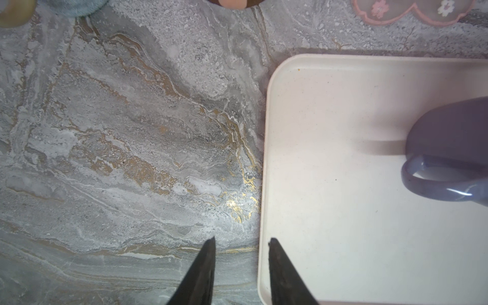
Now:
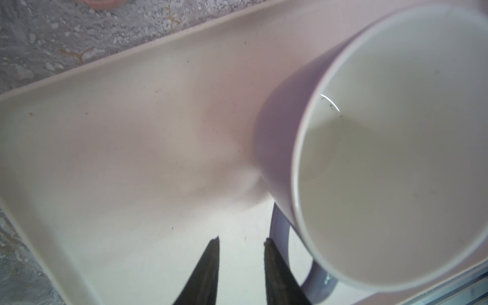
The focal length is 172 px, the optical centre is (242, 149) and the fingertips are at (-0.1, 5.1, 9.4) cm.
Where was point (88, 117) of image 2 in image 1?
[327, 85]
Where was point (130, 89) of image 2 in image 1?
[360, 78]
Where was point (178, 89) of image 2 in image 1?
[388, 90]
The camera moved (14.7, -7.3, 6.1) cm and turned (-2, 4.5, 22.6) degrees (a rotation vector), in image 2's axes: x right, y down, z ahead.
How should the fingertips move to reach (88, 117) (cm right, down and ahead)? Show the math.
In image 1: (327, 85)
Lens distortion: small
With the camera's turn undone = (327, 85) rotated by (2, -4.5, -22.6) degrees = (281, 55)
Parallax in x = 281 - 88 = 193 px
Pixels from centre = 281 - 242 = 39 px
Depth = (focal length · move right - pixels from centre · move ahead) / parallax = (172 · 14.7 - 39 · 6.1) / 193 = (2528.4 - 237.9) / 193 = 2290.5 / 193 = 11.9 cm
Right of the camera = (x - centre x) · depth / focal length = (88 - 242) · 11.9 / 172 = -10.7 cm
Down from the camera = (y - centre y) · depth / focal length = (117 - 149) · 11.9 / 172 = -2.2 cm
Offset = (right, down, depth) - fingertips = (-10.7, -2.2, 11.9) - (-0.1, 5.1, 9.4) = (-10.6, -7.3, 2.5) cm
Between the fingers? no
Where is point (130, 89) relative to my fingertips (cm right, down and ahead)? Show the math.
In image 1: (360, 78)
Lens distortion: small
With the camera's turn undone = (360, 78) rotated by (2, -4.5, -22.6) degrees = (308, 37)
Parallax in x = 308 - 130 = 178 px
Pixels from centre = 308 - 242 = 66 px
Depth = (focal length · move right - pixels from centre · move ahead) / parallax = (172 · 14.7 - 66 · 6.1) / 178 = (2528.4 - 402.6) / 178 = 2125.8 / 178 = 11.9 cm
Right of the camera ≈ -7.7 cm
Down from the camera ≈ -3.9 cm
Offset = (right, down, depth) - fingertips = (-7.7, -3.9, 11.9) - (-0.1, 5.1, 9.4) = (-7.6, -9.0, 2.5) cm
Between the fingers? no
